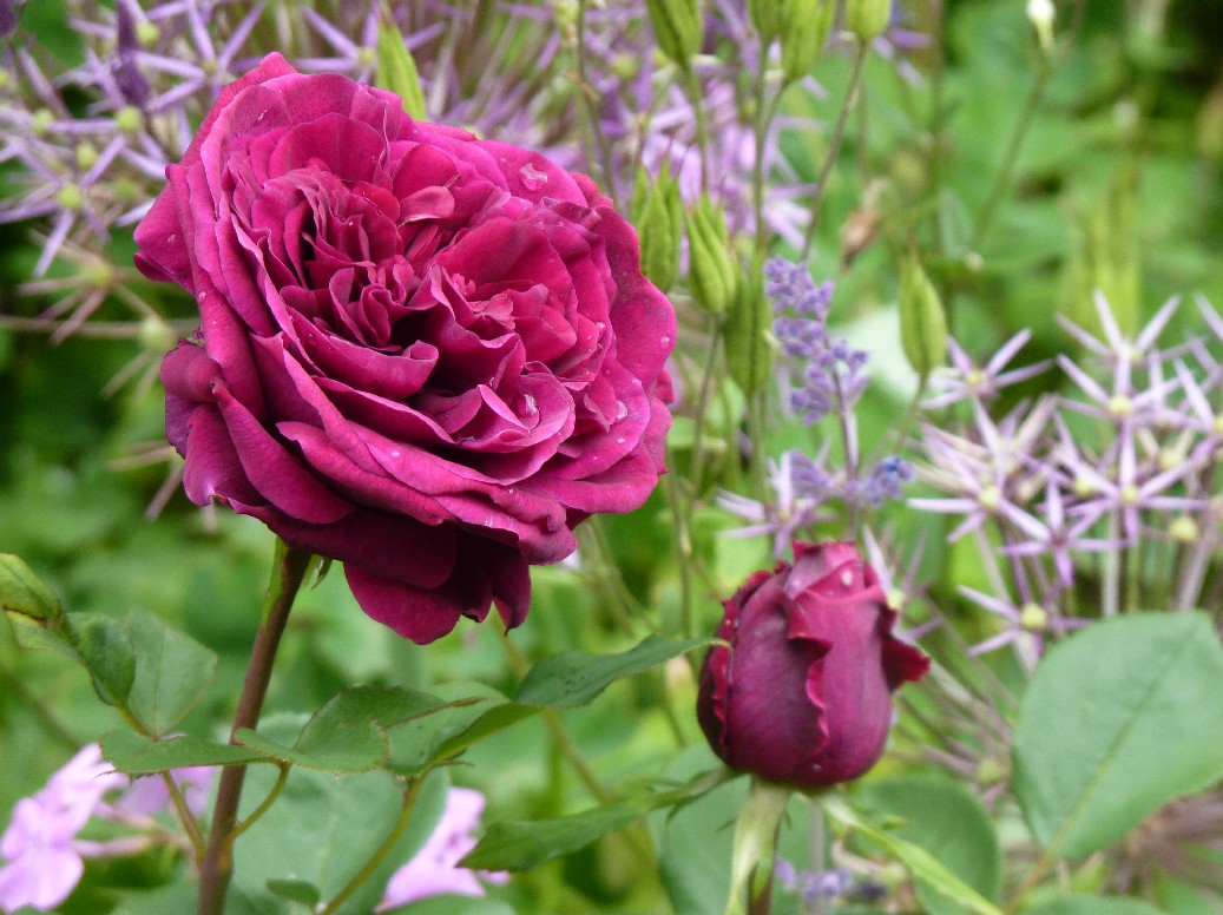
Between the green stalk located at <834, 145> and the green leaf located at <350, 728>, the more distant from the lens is the green stalk.
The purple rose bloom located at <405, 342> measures 78 millimeters across.
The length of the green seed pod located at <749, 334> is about 22 millimeters.
